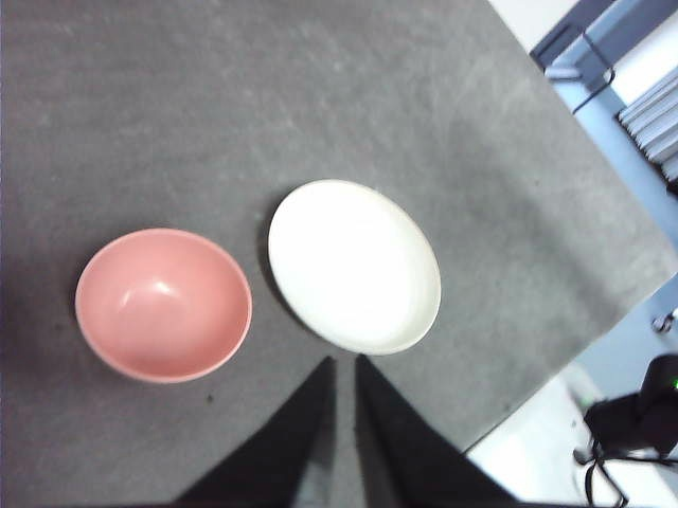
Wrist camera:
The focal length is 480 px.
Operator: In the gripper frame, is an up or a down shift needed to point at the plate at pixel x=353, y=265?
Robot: Down
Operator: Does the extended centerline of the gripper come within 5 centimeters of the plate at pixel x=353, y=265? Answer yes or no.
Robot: No
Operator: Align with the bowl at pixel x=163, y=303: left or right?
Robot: Left
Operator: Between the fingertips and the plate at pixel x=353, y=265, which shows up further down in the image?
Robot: The fingertips
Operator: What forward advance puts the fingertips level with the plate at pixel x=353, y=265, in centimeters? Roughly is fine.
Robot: Approximately 38 centimeters
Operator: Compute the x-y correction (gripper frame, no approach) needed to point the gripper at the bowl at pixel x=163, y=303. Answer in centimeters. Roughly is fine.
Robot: Left by 15 centimeters, down by 11 centimeters
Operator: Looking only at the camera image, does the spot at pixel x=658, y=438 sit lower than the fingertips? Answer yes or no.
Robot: Yes
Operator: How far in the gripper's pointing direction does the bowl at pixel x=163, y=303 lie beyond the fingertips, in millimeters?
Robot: Approximately 256 millimeters
